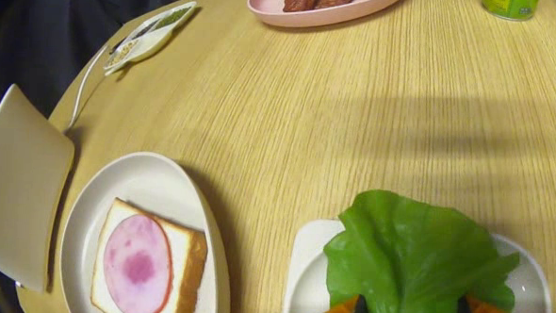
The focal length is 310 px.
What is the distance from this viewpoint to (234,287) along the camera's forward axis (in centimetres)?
19.1

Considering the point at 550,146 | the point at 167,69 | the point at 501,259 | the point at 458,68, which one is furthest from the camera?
the point at 167,69

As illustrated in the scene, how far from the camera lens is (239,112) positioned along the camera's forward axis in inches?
11.00

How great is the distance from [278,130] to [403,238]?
5.75 inches

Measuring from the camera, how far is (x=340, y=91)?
246 millimetres

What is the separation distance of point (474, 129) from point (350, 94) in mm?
103

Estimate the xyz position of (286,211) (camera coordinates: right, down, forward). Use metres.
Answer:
(0.004, 0.041, 0.205)

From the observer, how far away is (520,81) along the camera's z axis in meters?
0.185

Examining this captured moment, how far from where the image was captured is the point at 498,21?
23.0cm

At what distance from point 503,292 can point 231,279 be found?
0.167 m

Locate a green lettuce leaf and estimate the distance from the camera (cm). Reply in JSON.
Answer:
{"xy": [411, 270], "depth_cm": 12.3}

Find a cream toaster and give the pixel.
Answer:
(18, 185)

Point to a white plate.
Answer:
[86, 241]

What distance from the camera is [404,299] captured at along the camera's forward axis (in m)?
0.117

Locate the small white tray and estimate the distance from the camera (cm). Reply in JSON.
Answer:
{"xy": [533, 288], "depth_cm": 10.0}

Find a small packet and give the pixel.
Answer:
(150, 36)

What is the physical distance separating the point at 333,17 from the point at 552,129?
0.235 metres

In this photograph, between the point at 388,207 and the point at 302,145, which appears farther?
the point at 302,145

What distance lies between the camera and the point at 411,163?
187 millimetres

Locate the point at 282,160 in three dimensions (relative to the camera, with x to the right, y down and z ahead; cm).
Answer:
(0.3, 0.3, 23.0)

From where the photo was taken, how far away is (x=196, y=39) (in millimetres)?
421
